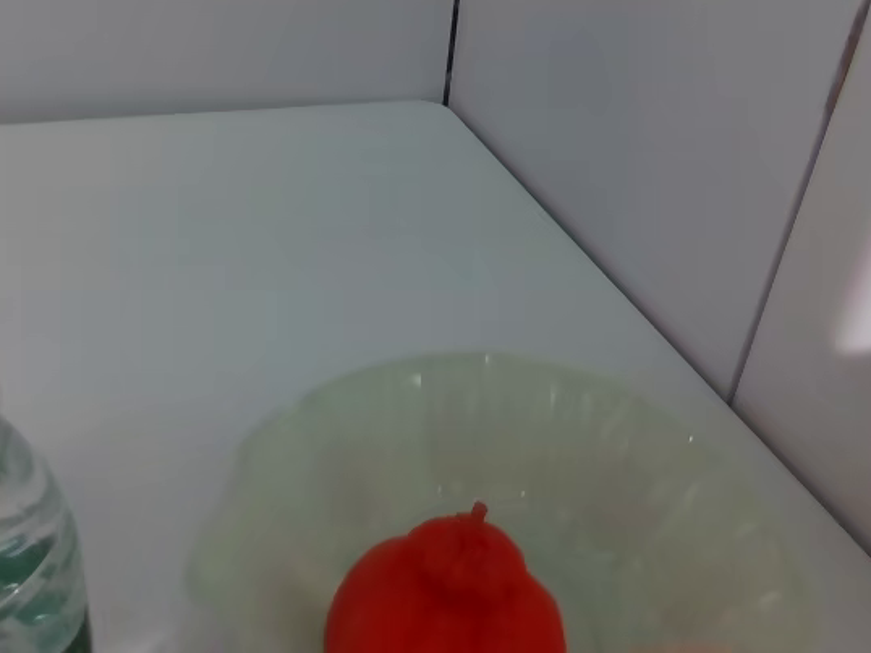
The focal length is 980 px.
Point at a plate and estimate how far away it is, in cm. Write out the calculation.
Location: (680, 477)
Endpoints: (224, 503), (763, 503)
Apparent size = 763 - 224 = 539 px
Actual size ≈ 21.3 cm
Distance = focal length * actual size / apparent size = 980 * 21.3 / 539 = 38.7 cm
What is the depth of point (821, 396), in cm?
47.5
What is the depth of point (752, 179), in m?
0.500
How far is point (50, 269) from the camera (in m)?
0.568
